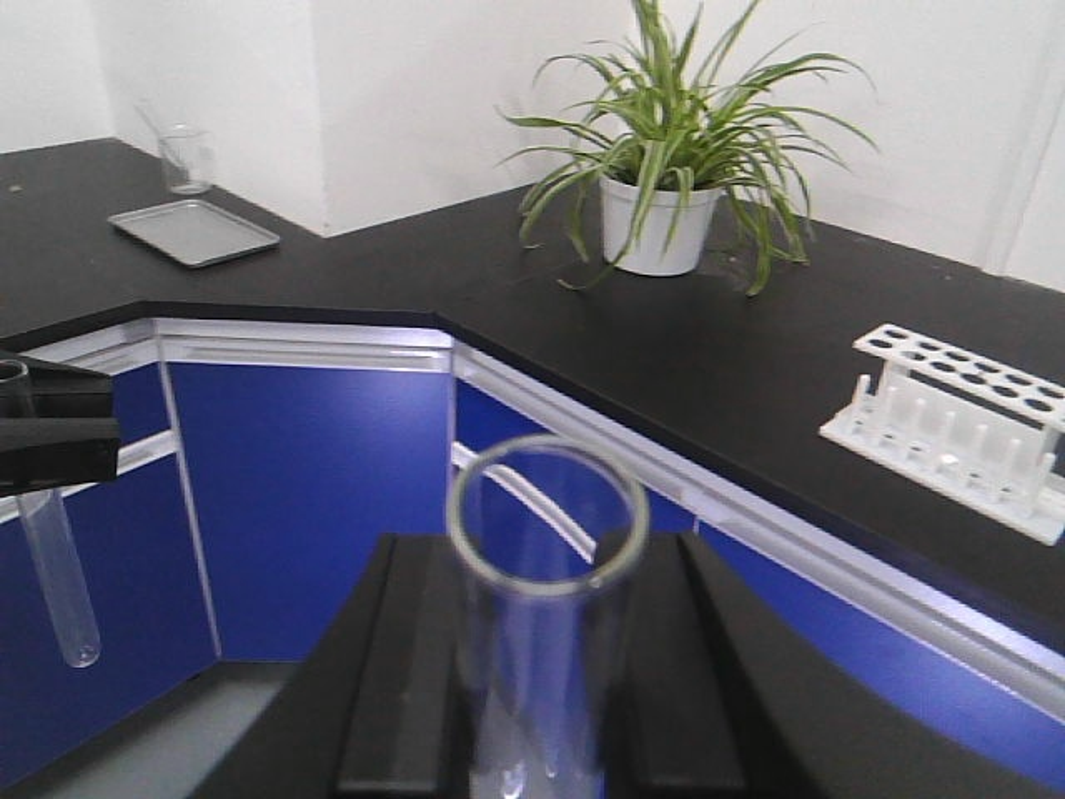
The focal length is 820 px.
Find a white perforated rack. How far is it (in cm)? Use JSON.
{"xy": [974, 440], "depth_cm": 76.1}
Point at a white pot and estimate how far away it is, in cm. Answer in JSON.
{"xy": [644, 258], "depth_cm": 114.4}
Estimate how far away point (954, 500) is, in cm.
74.8
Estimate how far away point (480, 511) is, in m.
0.100
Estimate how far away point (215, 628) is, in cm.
133.0
